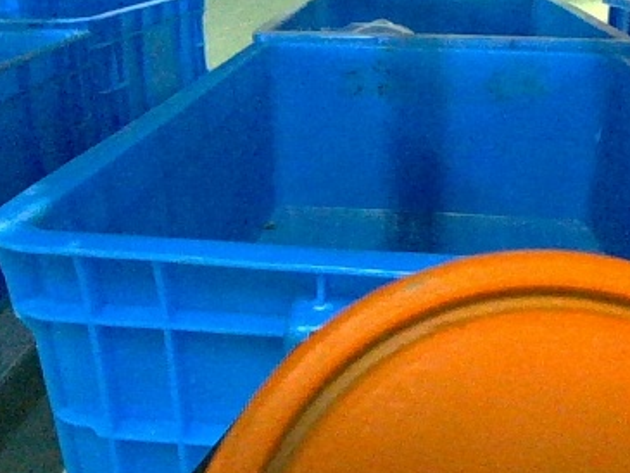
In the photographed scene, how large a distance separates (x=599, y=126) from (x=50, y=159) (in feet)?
1.548

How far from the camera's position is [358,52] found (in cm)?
59.7

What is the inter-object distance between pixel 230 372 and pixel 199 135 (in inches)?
8.67

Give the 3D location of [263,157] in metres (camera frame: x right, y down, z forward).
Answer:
(-0.044, -0.069, 0.611)

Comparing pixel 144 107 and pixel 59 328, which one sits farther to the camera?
pixel 144 107

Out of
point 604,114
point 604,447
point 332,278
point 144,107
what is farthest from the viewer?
point 144,107

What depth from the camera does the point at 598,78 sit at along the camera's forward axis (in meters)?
0.574

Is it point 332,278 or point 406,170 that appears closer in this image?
point 332,278

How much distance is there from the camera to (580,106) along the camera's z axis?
58.6 centimetres

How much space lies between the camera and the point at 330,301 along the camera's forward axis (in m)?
0.225

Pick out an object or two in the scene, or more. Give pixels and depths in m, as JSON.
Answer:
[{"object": "blue bin", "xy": [416, 171], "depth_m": 0.633}]

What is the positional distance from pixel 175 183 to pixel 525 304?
12.92 inches

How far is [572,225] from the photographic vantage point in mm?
619

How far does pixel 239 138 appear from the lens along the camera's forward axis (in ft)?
1.737

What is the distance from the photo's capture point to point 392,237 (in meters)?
0.619

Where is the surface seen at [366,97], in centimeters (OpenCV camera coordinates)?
(4.6, -12.4, 61.2)

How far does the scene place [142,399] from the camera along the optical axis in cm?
25.9

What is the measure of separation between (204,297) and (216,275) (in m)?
0.010
